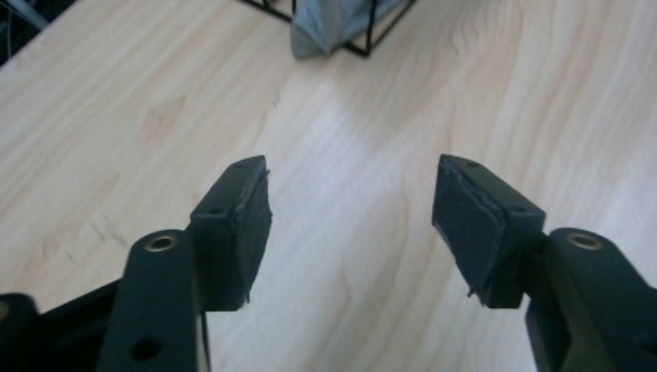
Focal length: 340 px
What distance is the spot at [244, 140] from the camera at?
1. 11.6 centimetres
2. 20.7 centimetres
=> 2
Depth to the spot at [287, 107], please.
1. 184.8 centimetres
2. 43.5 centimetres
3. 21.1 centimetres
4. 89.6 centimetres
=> 3
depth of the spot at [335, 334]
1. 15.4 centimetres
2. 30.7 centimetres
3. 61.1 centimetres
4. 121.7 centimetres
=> 1
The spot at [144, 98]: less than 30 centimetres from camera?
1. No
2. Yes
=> 2
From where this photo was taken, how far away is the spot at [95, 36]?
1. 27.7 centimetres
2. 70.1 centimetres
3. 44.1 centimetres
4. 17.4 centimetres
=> 1
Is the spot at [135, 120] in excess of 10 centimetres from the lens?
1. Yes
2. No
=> 1
